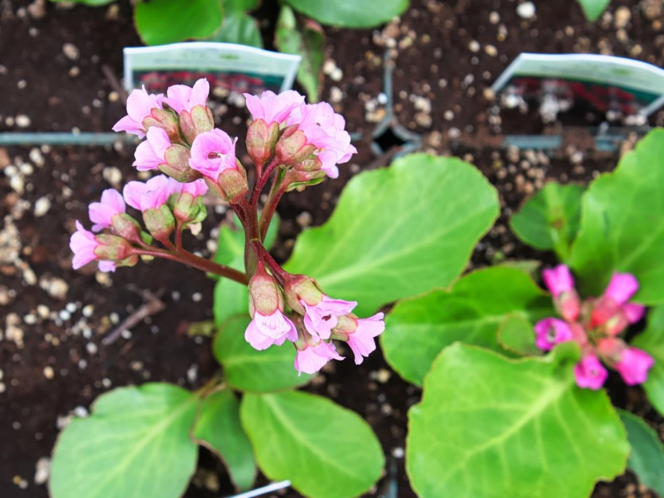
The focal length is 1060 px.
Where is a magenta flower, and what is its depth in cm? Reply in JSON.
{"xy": [324, 135], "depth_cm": 27.3}
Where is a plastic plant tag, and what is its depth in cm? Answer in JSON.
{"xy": [210, 67], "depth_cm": 40.7}
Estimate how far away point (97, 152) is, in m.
0.436
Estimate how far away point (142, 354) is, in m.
0.428
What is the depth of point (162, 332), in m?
0.431
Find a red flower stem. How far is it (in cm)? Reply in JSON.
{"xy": [196, 263], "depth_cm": 30.6}
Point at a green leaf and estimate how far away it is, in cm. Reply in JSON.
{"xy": [399, 232], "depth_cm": 39.1}
